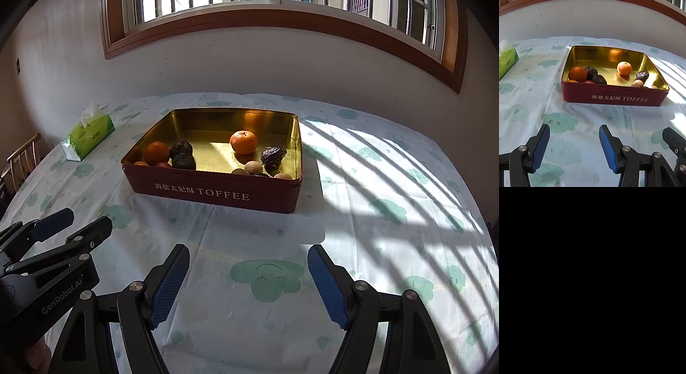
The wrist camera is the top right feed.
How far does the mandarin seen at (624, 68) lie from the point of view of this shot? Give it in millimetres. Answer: 284
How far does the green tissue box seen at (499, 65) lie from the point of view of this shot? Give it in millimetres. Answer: 245
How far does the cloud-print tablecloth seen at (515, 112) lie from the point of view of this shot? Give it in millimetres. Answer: 190
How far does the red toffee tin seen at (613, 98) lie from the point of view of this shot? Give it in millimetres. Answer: 215
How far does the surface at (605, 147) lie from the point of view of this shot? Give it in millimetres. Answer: 97
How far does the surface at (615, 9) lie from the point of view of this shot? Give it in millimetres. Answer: 498
